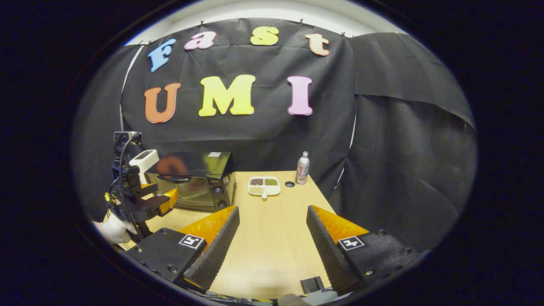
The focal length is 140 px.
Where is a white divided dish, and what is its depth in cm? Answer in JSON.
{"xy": [270, 189], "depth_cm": 61.8}
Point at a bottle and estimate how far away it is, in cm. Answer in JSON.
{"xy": [303, 166], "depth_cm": 63.5}
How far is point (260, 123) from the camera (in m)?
0.766
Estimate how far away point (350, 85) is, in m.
0.713
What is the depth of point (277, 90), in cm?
70.9
